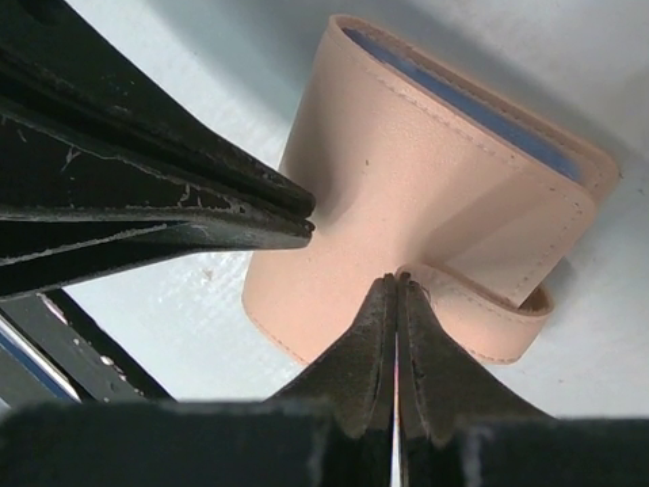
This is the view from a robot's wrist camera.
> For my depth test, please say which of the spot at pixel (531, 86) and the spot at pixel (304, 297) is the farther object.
The spot at pixel (304, 297).
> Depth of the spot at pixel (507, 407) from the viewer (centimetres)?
About 7.4 cm.
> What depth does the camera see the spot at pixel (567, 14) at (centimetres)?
About 11.8 cm.
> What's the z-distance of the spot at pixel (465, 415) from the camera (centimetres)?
About 7.0 cm.
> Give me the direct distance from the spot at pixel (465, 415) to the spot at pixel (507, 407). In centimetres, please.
About 0.7 cm.
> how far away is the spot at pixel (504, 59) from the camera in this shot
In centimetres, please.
About 13.0 cm.
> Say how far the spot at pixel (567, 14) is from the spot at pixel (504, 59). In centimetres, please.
About 1.7 cm.
